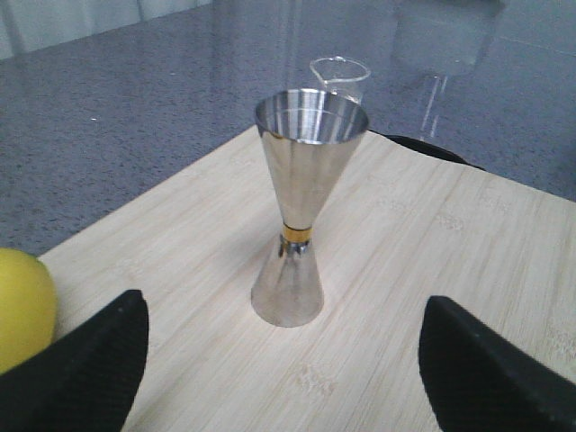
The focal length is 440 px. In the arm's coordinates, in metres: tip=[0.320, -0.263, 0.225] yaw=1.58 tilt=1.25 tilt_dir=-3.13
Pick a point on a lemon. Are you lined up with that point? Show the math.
Lemon: at (27, 285)
Where the gripper would land if lowered vertically: below the image
Offset right in the image: about -0.101 m
Offset up in the image: about 0.047 m
Image right, in the arm's axes = (cos(yaw), sin(yaw)) = (cos(1.58), sin(1.58)) = (-0.009, 1.000)
Image up, in the arm's axes = (-sin(yaw), cos(yaw)) = (-1.000, -0.009)
Move = offset right * image right + offset up * image up = -0.101 * (-0.009, 1.000) + 0.047 * (-1.000, -0.009) = (-0.046, -0.101) m
Goal = tip + move = (0.320, -0.263) + (-0.046, -0.101) = (0.274, -0.364) m
Length of the move = sqrt((-0.046)^2 + (-0.101)^2) = 0.111 m
Lined up (within 0.02 m)? 0.111 >= 0.02, so no
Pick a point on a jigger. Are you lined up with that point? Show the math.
Jigger: at (310, 130)
Where the gripper would land if lowered vertically: below the image
Offset right in the image: about 0.011 m
Offset up in the image: about 0.102 m
Image right, in the arm's axes = (cos(yaw), sin(yaw)) = (cos(1.58), sin(1.58)) = (-0.009, 1.000)
Image up, in the arm's axes = (-sin(yaw), cos(yaw)) = (-1.000, -0.009)
Move = offset right * image right + offset up * image up = 0.011 * (-0.009, 1.000) + 0.102 * (-1.000, -0.009) = (-0.102, 0.010) m
Goal = tip + move = (0.320, -0.263) + (-0.102, 0.010) = (0.218, -0.253) m
Length of the move = sqrt((-0.102)^2 + 0.010^2) = 0.102 m
Lined up (within 0.02 m)? 0.102 >= 0.02, so no
